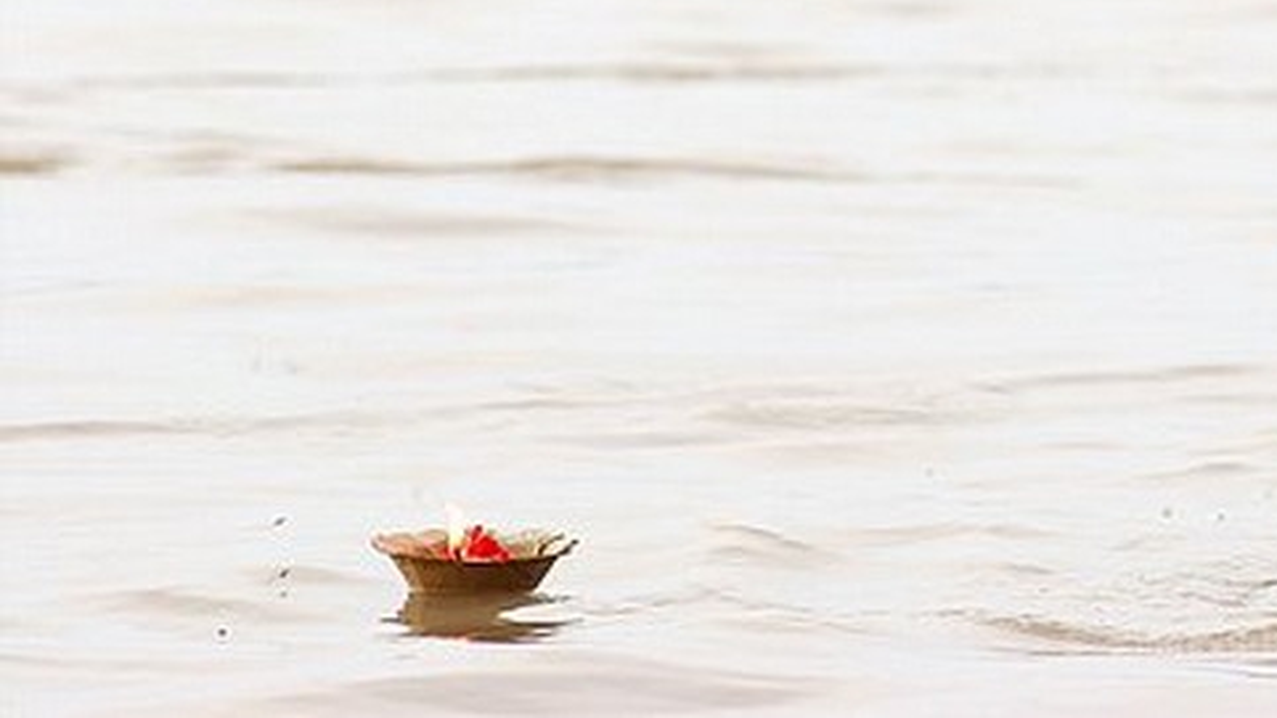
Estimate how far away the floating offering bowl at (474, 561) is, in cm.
1039.5
